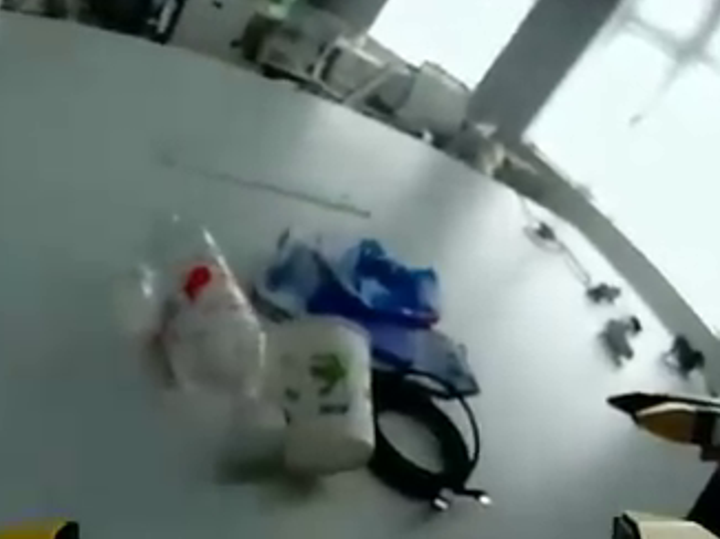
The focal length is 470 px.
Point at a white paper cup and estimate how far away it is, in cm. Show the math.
Pixel: (319, 352)
Edge pixels: (319, 316), (327, 473)
Apparent size = √((327 − 319)² + (473 − 316)²) = 157 px
True size ≈ 9.6 cm
Distance = focal length × true size / apparent size = 470 × 9.6 / 157 = 28.7 cm
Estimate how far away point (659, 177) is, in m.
2.030
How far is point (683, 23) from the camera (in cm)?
173.3
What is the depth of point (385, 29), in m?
3.815
